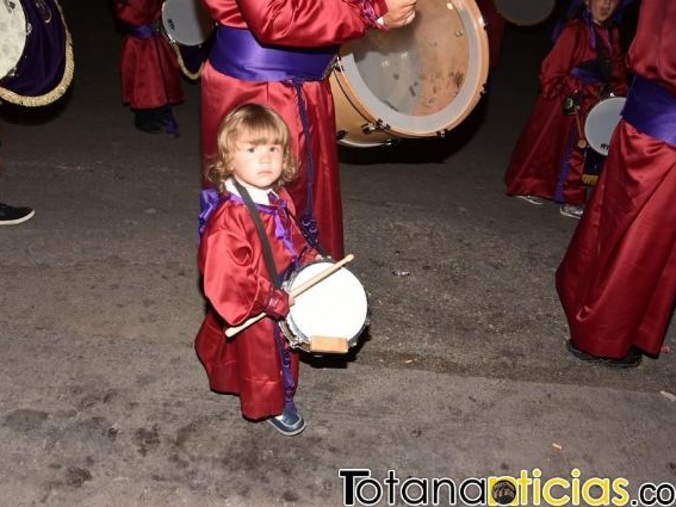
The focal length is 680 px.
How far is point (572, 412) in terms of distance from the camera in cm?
309

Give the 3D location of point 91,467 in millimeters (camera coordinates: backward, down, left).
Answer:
(-2561, 811, 938)

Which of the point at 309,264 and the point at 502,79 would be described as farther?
the point at 502,79

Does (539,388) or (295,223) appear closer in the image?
(295,223)

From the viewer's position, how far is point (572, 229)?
4829 millimetres

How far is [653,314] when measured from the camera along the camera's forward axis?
321 centimetres

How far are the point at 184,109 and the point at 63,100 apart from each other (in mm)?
1125

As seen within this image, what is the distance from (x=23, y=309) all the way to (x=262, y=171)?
1.84 meters

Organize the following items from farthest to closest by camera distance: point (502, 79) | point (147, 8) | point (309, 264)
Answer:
point (502, 79), point (147, 8), point (309, 264)

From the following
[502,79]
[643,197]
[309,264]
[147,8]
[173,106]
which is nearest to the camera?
[309,264]

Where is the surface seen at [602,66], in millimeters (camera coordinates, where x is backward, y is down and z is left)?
(-4451, -1227, -1734)

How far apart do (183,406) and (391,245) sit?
77.1 inches

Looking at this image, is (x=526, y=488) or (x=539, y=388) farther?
(x=539, y=388)

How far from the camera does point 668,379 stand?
3.39 meters

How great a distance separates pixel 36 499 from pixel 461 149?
4.79m

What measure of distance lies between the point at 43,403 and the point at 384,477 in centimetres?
145

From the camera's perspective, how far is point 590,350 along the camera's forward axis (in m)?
3.32

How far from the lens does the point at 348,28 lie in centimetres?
244

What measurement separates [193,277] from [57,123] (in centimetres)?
295

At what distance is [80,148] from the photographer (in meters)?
5.48

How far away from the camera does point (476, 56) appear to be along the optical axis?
2867 millimetres

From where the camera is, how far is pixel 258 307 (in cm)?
229

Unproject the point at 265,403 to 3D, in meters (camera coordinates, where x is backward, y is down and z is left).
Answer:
(-2.63, 0.58, 0.28)
